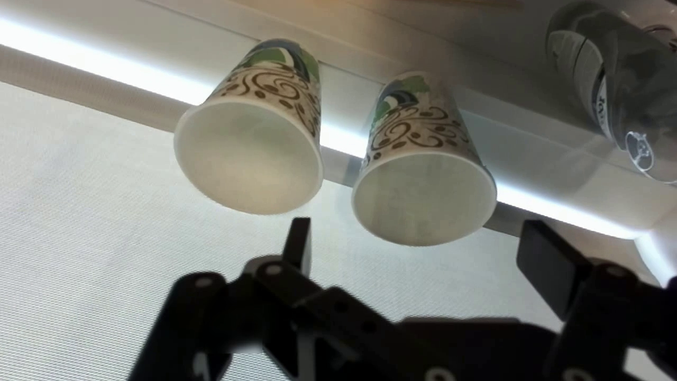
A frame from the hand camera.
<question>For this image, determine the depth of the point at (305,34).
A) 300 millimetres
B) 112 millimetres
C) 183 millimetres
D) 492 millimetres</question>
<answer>A) 300 millimetres</answer>
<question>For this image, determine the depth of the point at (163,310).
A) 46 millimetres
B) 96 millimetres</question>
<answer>B) 96 millimetres</answer>
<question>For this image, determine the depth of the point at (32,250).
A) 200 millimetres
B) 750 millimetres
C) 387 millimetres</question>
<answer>A) 200 millimetres</answer>
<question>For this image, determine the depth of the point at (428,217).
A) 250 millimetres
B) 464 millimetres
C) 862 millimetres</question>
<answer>A) 250 millimetres</answer>
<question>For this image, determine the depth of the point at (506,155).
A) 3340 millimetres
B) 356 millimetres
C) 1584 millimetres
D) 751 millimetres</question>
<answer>B) 356 millimetres</answer>
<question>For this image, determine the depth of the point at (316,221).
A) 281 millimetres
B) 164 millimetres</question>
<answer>A) 281 millimetres</answer>
